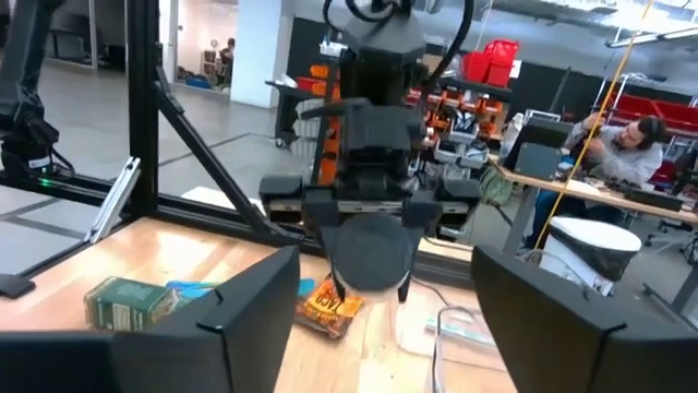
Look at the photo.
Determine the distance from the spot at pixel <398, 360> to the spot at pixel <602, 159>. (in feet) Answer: The distance is about 8.1ft.
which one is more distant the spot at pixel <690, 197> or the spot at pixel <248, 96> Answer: The spot at pixel <248, 96> is deeper.
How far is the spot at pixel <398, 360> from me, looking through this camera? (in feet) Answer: About 1.4ft from the camera.
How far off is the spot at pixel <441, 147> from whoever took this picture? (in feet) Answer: Its depth is about 6.8ft.
